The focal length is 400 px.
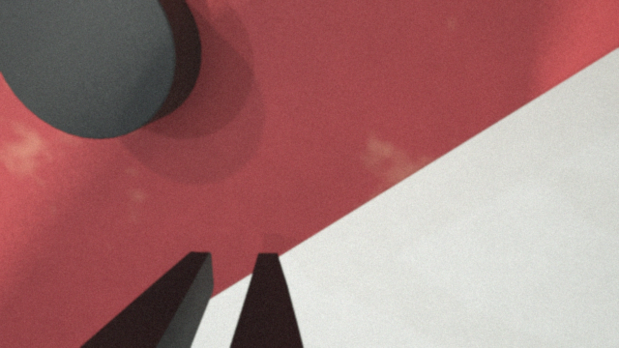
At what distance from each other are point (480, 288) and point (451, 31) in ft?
2.767

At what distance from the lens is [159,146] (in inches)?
5.52

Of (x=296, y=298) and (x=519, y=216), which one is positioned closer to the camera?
(x=519, y=216)

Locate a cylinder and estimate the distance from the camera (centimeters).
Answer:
(100, 61), 10.8 centimeters

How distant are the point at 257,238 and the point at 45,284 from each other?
90 millimetres

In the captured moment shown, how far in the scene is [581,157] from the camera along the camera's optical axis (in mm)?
751

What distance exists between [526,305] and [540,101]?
1.439 ft

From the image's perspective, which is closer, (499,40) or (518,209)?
(499,40)

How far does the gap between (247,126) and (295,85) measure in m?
0.022

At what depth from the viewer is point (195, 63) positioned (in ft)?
0.409

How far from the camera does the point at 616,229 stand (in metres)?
0.794

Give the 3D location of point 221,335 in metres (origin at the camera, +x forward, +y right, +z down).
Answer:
(0.918, -0.201, 0.372)

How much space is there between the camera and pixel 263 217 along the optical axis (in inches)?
5.79

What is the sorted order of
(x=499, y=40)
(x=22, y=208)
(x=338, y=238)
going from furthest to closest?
(x=338, y=238), (x=22, y=208), (x=499, y=40)

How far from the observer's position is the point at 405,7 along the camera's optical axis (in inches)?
4.83

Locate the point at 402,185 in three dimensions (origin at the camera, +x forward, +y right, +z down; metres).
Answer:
(0.784, 0.183, 0.022)

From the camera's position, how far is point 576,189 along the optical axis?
2.532 feet

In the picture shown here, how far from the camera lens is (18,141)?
14.2 centimetres
